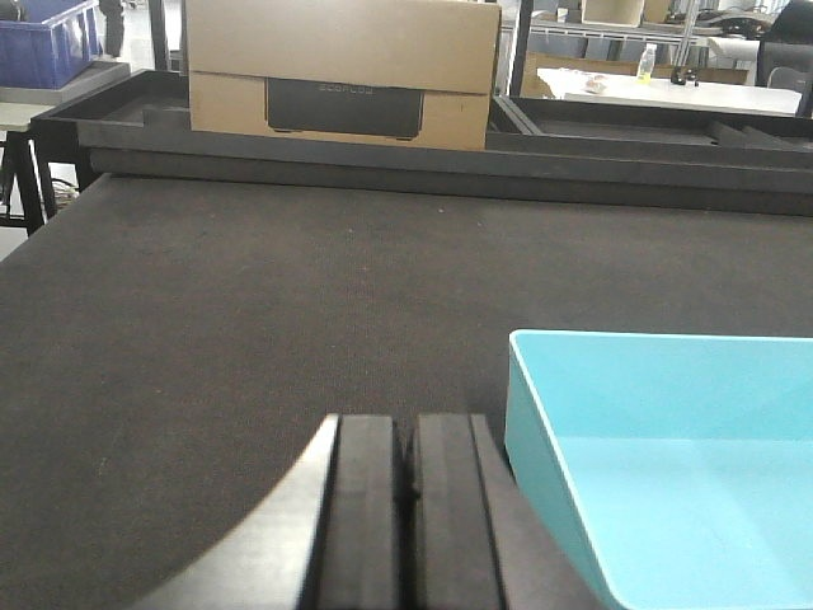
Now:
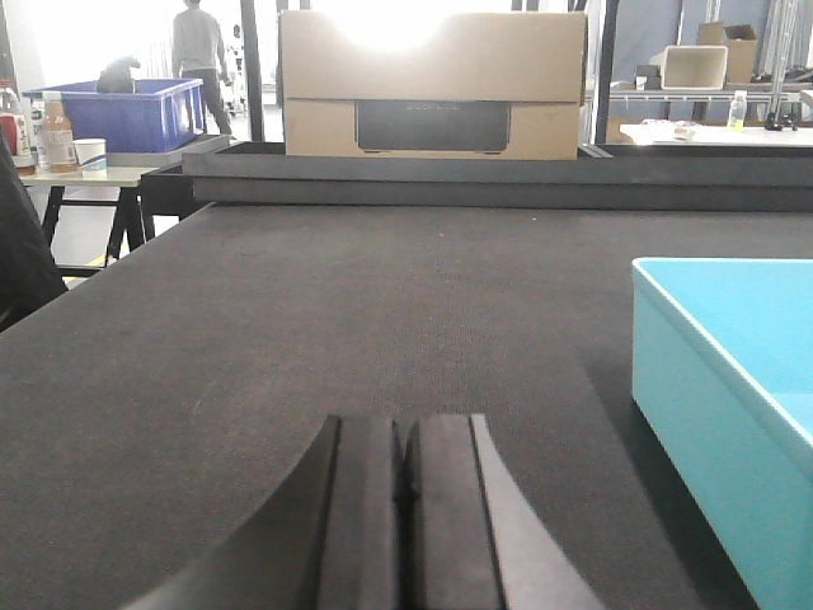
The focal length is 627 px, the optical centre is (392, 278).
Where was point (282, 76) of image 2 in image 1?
[187, 46]
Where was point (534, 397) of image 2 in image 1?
hidden
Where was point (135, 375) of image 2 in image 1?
[37, 423]
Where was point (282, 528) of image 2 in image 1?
on the gripper
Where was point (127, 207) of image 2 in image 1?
[17, 150]
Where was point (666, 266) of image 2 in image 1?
[537, 338]
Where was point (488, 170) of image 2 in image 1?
[399, 157]
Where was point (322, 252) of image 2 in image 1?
[229, 251]
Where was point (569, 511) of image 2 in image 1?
hidden
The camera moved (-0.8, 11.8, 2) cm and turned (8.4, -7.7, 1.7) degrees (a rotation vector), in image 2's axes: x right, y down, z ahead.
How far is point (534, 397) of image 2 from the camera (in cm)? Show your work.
In image 1: hidden, so can't triangulate
Depth ≈ 44.8 cm
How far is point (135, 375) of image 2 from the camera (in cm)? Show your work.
In image 1: (37, 423)
Lens distortion: small
Corrected for the turn = (37, 423) rotated by (-8.4, 7.7, -1.7) degrees = (134, 520)
Parallax in y = 520 - 375 = 145 px
Pixels from centre = 520 - 278 = 242 px
Depth = (focal length · move down - pixels from centre · move ahead) / parallax = (627 · 11.8 - 242 · 2) / 145 = (7398.6 - 484) / 145 = 6914.6 / 145 = 47.7 cm
